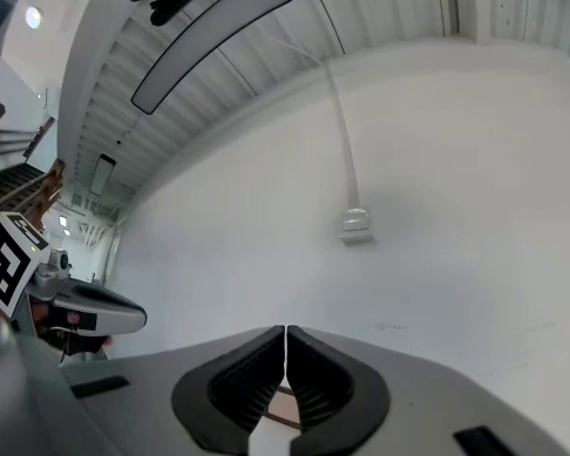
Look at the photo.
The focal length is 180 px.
the surface at <174, 318> to the surface at <355, 127> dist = 1230 mm
the surface at <355, 127> camera distance = 617 mm
lens-to-surface at <128, 205> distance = 2572 mm
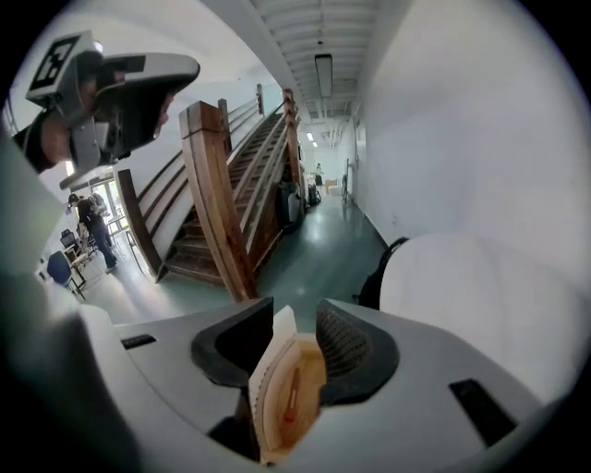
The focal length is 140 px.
the surface at <273, 221> to the surface at <357, 282> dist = 1281 mm
the surface at <353, 183> camera distance = 3551 mm
lens-to-surface at <273, 221> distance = 1891 mm
